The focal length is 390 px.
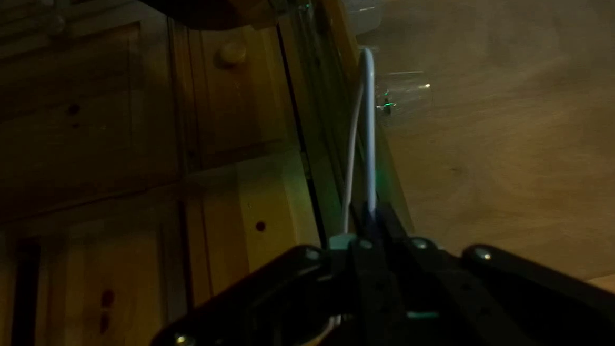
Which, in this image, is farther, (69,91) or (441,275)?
(69,91)

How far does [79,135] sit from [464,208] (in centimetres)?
77.4

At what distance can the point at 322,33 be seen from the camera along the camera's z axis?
59.3 cm

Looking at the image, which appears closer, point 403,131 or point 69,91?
point 69,91

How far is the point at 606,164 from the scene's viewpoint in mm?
876

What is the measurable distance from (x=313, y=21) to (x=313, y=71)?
8.3cm

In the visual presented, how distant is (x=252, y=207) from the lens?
0.458m

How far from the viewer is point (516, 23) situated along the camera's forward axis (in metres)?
1.030

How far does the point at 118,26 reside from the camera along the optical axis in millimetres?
716

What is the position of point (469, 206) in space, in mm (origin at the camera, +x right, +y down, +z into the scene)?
(358, 75, 860)

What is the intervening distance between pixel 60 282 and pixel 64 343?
82 mm

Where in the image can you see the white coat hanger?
(370, 126)

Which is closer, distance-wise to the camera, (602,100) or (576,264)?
(576,264)

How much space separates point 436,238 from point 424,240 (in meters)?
0.757

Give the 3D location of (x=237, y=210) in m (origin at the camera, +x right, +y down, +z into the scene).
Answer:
(-0.084, 0.044, 0.459)

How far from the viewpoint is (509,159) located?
896 millimetres

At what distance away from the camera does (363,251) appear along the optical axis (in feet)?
0.403

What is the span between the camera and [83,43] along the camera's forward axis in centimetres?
71.4
